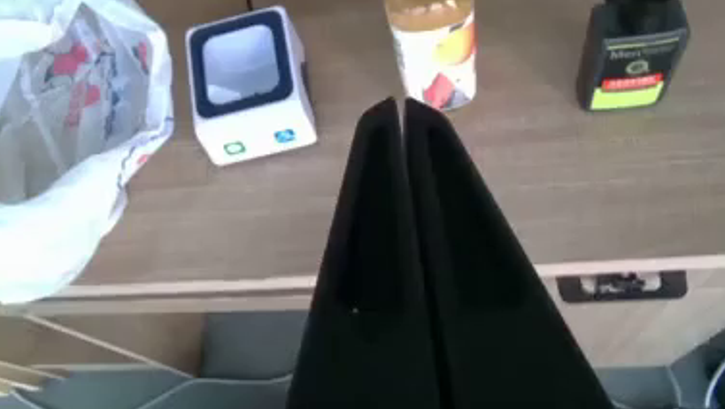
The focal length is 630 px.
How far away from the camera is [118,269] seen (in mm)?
546

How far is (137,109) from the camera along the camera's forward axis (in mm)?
586

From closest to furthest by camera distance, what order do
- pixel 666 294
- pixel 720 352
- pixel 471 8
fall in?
pixel 471 8
pixel 666 294
pixel 720 352

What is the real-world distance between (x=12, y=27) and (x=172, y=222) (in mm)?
296

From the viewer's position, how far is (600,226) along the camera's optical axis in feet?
1.60

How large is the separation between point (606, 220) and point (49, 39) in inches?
22.71

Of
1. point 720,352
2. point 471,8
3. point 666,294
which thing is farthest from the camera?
point 720,352

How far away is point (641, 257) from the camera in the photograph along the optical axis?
0.47 metres

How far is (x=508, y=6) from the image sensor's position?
0.59 m

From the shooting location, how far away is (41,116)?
2.060 feet

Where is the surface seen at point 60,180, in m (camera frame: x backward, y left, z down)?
(-0.506, 0.247, -0.020)

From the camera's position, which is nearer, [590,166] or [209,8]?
[590,166]

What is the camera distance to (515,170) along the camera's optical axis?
520 millimetres

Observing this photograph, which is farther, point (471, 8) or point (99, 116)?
point (99, 116)

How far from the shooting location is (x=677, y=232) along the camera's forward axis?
0.48m

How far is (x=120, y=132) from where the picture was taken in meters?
0.59

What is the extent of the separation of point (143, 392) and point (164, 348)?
198 millimetres

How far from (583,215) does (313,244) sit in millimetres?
216

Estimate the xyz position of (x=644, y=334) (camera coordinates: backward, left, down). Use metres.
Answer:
(-0.779, -0.339, 0.155)

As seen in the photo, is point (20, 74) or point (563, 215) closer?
point (563, 215)

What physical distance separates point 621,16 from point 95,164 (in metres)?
0.42

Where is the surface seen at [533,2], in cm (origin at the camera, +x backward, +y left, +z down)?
(-58.9, -16.2, -19.3)

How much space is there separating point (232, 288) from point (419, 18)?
0.891 ft
